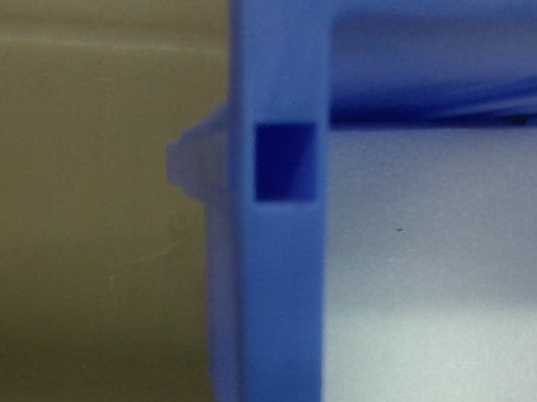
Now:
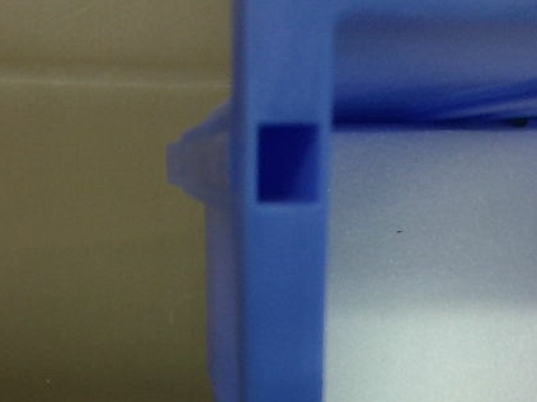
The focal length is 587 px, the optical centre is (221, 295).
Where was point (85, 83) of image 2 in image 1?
out of view
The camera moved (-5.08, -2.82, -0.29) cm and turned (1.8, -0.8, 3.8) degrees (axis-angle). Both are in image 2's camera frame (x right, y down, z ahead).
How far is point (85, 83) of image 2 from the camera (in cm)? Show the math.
Same point in image 1: out of view, so can't triangulate
Depth ≈ 29.9 cm
